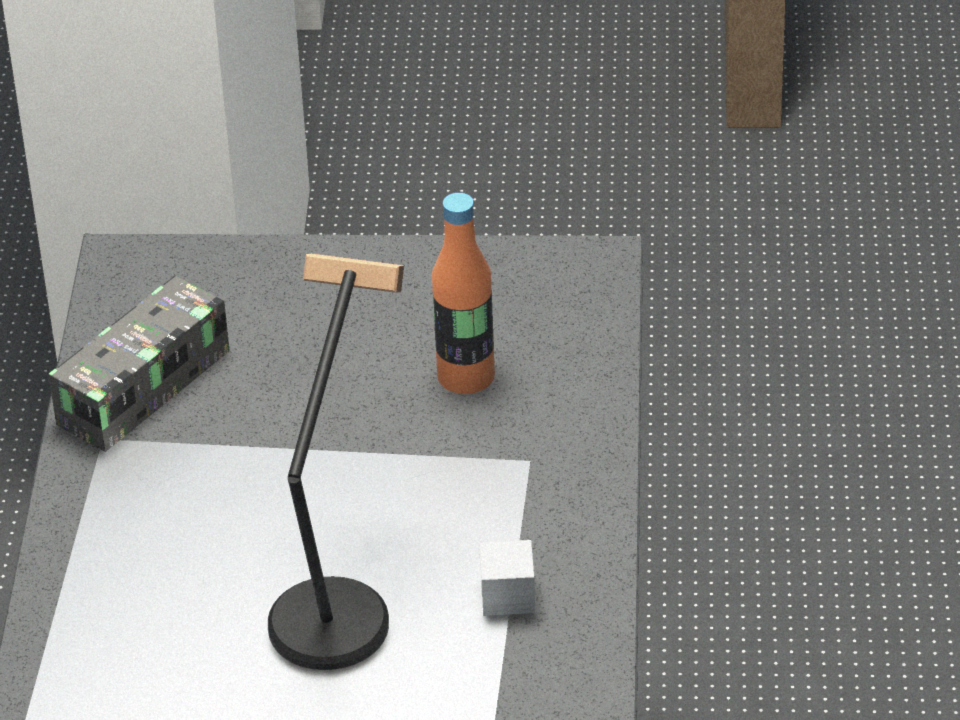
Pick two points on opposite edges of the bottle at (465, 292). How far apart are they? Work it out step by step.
Real span ≈ 5.9 cm
Edges: (433, 294), (491, 292)
Span in pixels = √((491 − 433)² + (294 − 292)²) = 58 px
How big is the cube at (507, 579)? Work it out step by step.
Real span ≈ 6.9 cm
Edges: (505, 541), (509, 613)
Span in pixels = √((509 − 505)² + (613 − 541)²) = 72 px
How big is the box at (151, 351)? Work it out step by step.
Real span ≈ 21.2 cm
Edges: (59, 426), (219, 298)
Span in pixels = √((219 − 59)² + (426 − 298)²) = 205 px
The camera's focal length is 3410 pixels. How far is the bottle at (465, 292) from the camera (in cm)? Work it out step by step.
Distance = focal length × real span ÷ span in pixels = 3410 × 5.9 ÷ 58 = 346.9 cm
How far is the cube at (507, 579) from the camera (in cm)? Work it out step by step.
Distance = focal length × real span ÷ span in pixels = 3410 × 6.9 ÷ 72 = 326.8 cm
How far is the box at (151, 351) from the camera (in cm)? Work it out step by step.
Distance = focal length × real span ÷ span in pixels = 3410 × 21.2 ÷ 205 = 352.6 cm
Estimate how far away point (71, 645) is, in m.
3.276
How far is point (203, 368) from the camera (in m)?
3.559
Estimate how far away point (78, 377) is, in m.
3.456
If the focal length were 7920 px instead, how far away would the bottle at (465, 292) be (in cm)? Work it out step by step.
Distance = focal length × real span ÷ span in pixels = 7920 × 5.9 ÷ 58 = 805.7 cm
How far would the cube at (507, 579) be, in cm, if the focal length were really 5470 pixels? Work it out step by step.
Distance = focal length × real span ÷ span in pixels = 5470 × 6.9 ÷ 72 = 524.2 cm
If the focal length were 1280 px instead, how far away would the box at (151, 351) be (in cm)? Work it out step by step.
Distance = focal length × real span ÷ span in pixels = 1280 × 21.2 ÷ 205 = 132.4 cm
